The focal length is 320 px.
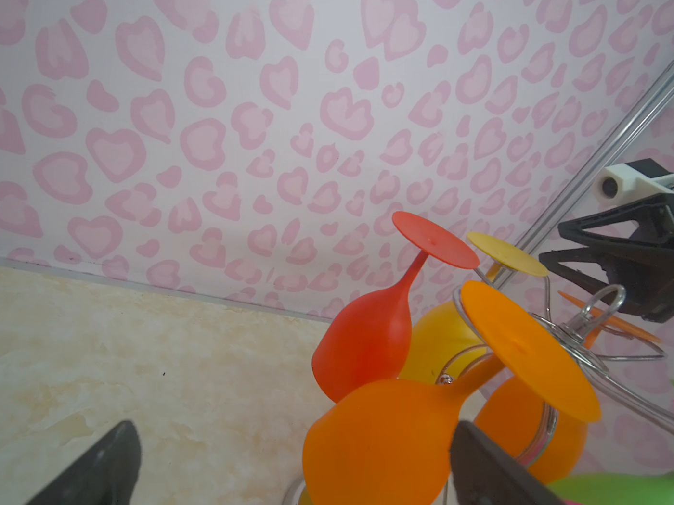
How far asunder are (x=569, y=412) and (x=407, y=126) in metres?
0.518

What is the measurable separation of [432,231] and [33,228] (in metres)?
0.533

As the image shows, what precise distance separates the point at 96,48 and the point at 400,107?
1.468ft

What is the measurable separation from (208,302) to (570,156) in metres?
0.826

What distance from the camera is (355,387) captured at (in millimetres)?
315

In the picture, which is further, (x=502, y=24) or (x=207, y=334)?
(x=502, y=24)

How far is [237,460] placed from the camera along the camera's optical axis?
14.84 inches

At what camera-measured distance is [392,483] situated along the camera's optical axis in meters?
0.210

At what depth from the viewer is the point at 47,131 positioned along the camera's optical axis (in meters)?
0.365

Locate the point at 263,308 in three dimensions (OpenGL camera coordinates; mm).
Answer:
(-155, -108, -650)

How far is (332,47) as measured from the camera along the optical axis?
1.550 feet

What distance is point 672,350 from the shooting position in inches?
27.12

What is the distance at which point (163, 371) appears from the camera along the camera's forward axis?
1.334 feet

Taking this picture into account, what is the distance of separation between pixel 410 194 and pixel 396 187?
4.1cm

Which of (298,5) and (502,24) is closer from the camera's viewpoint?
(298,5)

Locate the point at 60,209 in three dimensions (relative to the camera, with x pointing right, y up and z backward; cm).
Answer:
(-39.9, 5.8, -41.4)

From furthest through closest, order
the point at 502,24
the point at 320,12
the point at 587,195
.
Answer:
the point at 587,195 > the point at 502,24 > the point at 320,12

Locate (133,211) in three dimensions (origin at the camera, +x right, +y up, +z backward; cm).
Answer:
(-31.5, 5.9, -45.9)

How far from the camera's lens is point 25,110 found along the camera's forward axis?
346mm

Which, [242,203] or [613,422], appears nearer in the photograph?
[242,203]

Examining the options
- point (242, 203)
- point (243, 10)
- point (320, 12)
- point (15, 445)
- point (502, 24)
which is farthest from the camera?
point (502, 24)

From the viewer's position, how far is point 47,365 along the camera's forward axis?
329 millimetres

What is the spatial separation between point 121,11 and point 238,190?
254 millimetres
